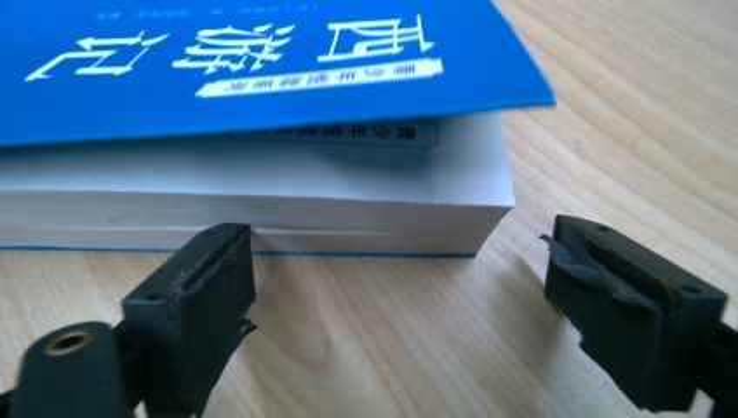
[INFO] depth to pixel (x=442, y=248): 10.2cm
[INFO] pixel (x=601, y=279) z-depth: 7.0cm
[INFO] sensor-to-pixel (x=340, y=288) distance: 10.4cm
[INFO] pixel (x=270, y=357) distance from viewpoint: 9.6cm
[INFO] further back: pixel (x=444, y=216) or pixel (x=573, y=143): pixel (x=573, y=143)
